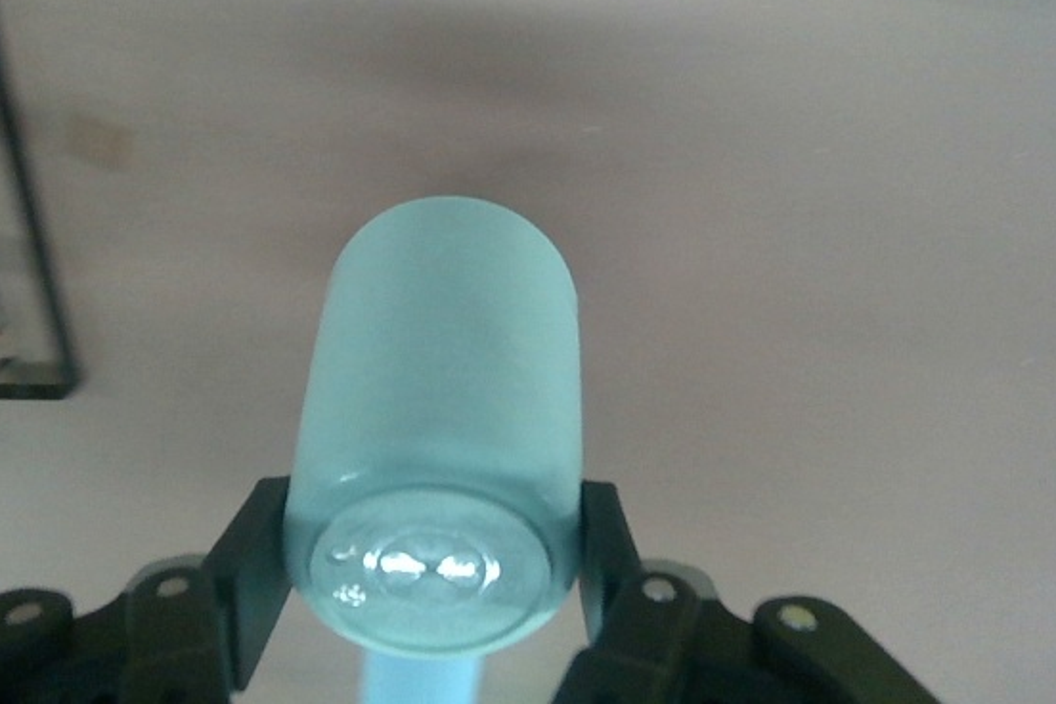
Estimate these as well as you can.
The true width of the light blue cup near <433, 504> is 2.2 inches.
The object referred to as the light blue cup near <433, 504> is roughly 4.1 inches long.
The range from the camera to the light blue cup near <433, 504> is 4.9 inches.
